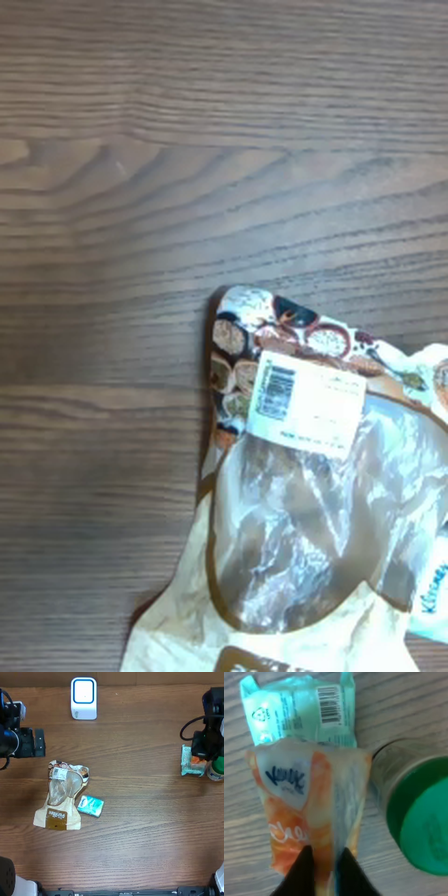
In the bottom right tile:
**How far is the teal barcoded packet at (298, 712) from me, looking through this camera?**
138 mm.

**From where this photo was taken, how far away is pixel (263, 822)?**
190 mm.

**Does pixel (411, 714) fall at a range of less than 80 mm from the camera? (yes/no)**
No.

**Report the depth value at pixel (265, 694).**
134 mm.

